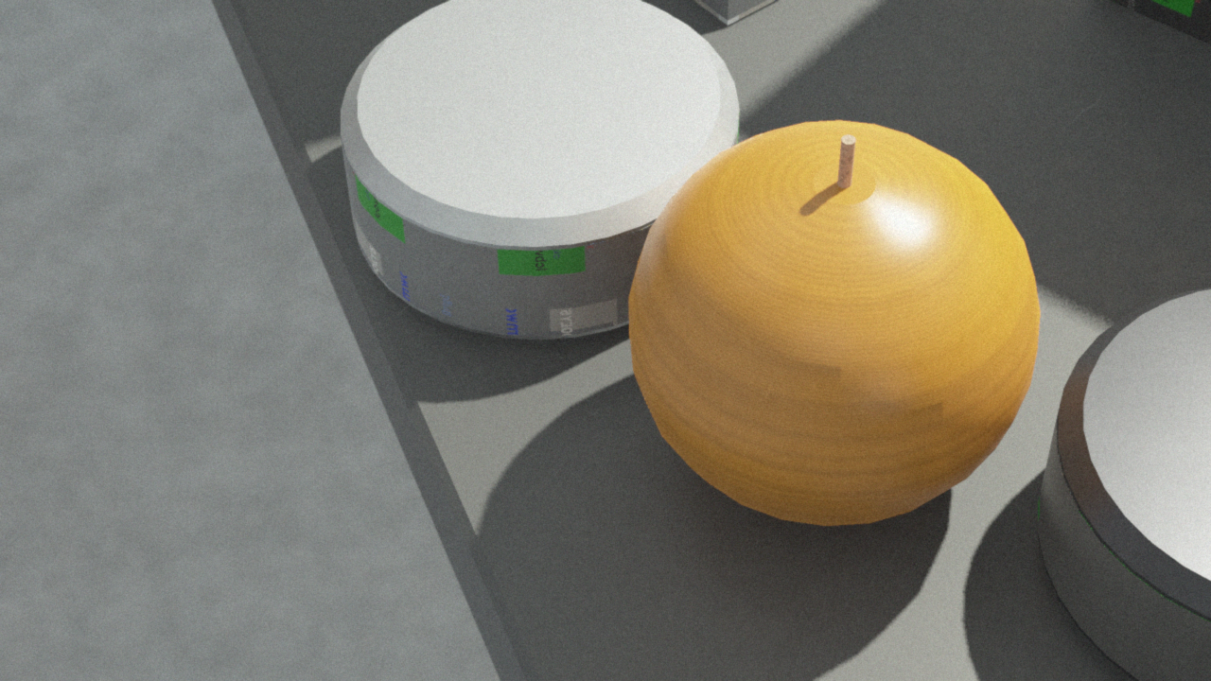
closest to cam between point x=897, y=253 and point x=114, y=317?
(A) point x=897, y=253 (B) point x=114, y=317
A
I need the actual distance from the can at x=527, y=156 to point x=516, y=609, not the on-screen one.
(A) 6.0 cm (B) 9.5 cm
B
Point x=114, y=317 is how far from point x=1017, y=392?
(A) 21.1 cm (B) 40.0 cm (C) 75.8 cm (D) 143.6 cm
D
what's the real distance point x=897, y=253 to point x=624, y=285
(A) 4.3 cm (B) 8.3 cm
B
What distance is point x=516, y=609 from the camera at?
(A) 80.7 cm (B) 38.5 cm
B
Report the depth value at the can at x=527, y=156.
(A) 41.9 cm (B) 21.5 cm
A
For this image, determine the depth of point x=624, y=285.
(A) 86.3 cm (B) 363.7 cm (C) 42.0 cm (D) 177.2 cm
C
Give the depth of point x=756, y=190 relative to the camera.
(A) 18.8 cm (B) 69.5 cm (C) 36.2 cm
C
